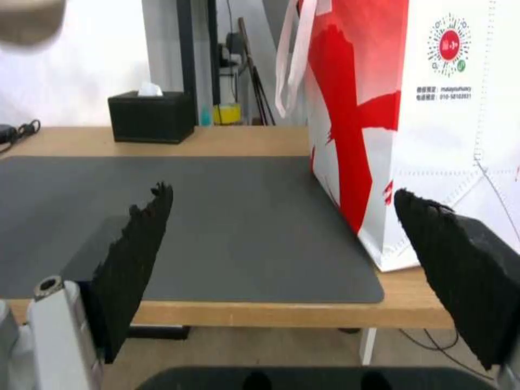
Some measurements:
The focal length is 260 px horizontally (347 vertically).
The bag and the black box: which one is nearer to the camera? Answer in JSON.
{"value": "bag"}
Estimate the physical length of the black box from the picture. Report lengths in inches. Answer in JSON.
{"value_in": 9.3}
